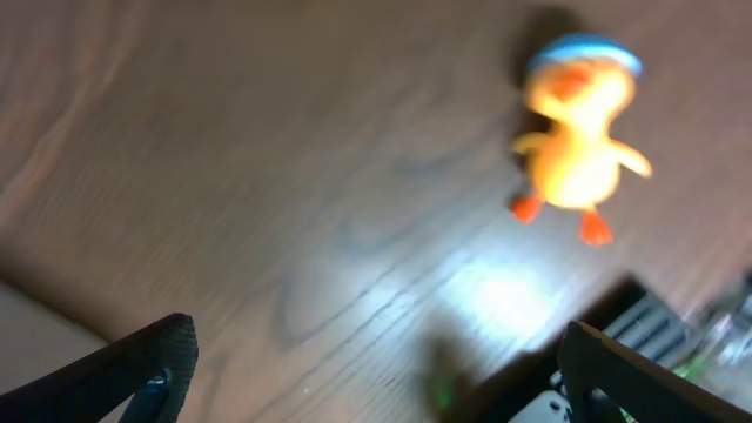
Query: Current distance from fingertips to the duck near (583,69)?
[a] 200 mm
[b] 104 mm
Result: a
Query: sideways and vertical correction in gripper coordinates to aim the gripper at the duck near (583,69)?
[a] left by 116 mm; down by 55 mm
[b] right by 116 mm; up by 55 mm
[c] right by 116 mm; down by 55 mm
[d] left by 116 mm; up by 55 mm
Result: b
